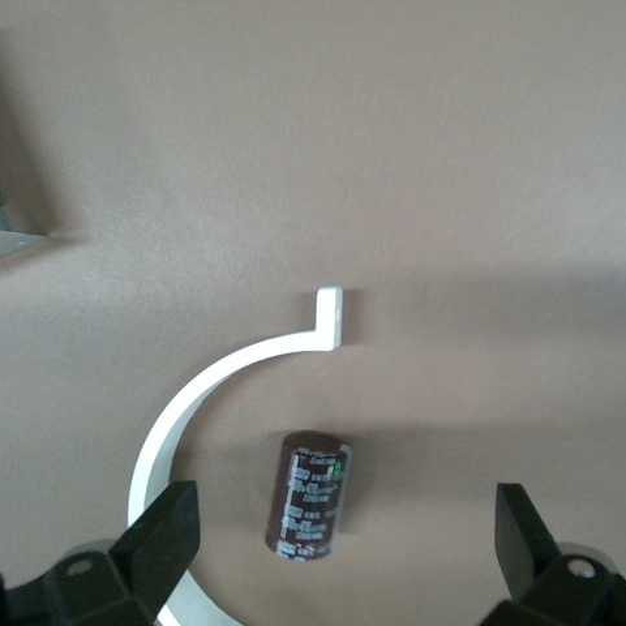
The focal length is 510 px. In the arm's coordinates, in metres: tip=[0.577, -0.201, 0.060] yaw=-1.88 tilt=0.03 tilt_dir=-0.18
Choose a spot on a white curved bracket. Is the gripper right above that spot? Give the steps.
White curved bracket: pixel (189, 605)
Where the gripper would land: (356, 445)
Error right in the image ≈ -0.076 m
Error up in the image ≈ -0.071 m
Image right, in the arm's axes = (cos(yaw), sin(yaw)) = (cos(-1.88), sin(-1.88)) = (-0.304, -0.953)
Image up, in the arm's axes = (-sin(yaw), cos(yaw)) = (0.953, -0.304)
Move = error right * image right + error up * image up = -0.076 * (-0.304, -0.953) + (-0.071) * (0.953, -0.304) = (-0.045, 0.094) m
Target = tip + move = (0.577, -0.201) + (-0.045, 0.094) = (0.532, -0.107) m
Distance to move = sqrt((-0.045)^2 + 0.094^2) = 0.104 m
Lined up (within 0.02 m)? 0.104 >= 0.02, so no
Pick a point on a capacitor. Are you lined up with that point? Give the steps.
Capacitor: pixel (314, 459)
Where the gripper would land: (356, 445)
Error right in the image ≈ -0.016 m
Error up in the image ≈ 0.002 m
Image right, in the arm's axes = (cos(yaw), sin(yaw)) = (cos(-1.88), sin(-1.88)) = (-0.304, -0.953)
Image up, in the arm's axes = (-sin(yaw), cos(yaw)) = (0.953, -0.304)
Move = error right * image right + error up * image up = -0.016 * (-0.304, -0.953) + 0.002 * (0.953, -0.304) = (0.007, 0.015) m
Target = tip + move = (0.577, -0.201) + (0.007, 0.015) = (0.584, -0.186) m
Distance to move = sqrt(0.007^2 + 0.015^2) = 0.017 m
Lined up (within 0.02 m)? 0.017 < 0.02, so yes
